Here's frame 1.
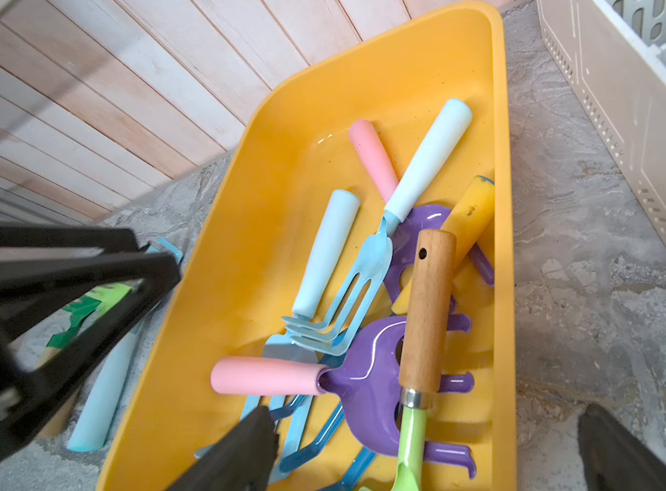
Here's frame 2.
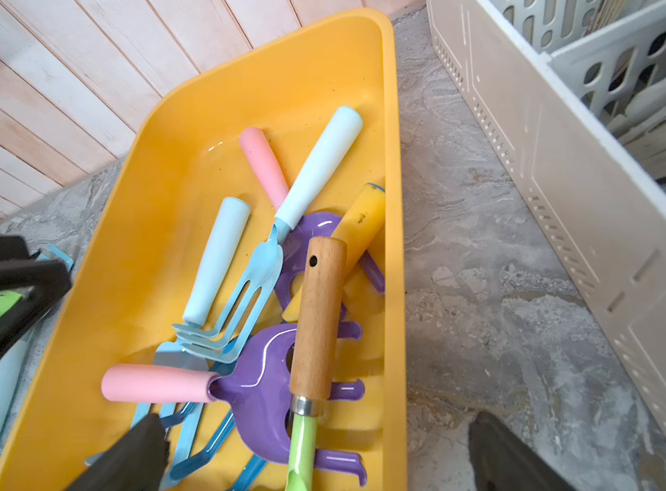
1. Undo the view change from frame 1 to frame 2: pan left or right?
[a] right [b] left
[b]
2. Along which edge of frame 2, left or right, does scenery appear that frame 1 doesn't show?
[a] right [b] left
[a]
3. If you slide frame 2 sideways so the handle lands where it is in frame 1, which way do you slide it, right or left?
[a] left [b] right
[b]
